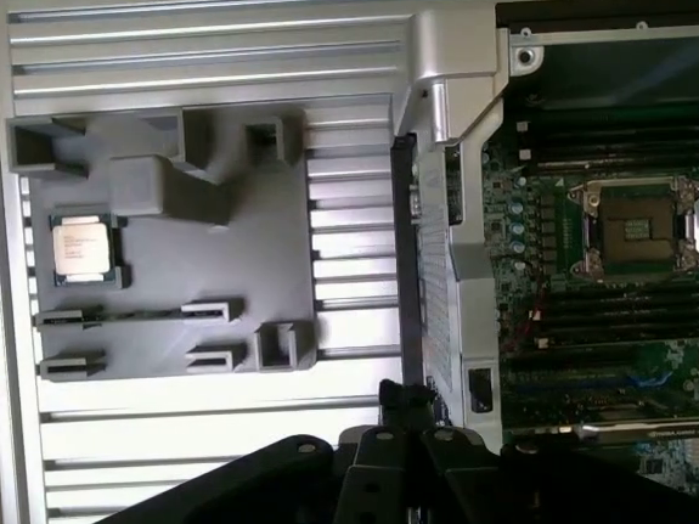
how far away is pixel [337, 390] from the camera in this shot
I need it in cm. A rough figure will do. 37
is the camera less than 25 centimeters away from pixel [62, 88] no
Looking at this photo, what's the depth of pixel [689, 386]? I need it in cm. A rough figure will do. 35
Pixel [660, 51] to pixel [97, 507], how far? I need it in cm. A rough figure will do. 49
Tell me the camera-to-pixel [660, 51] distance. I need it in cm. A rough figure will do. 22
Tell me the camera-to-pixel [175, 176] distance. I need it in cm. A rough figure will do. 25
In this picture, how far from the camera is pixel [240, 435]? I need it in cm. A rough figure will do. 38
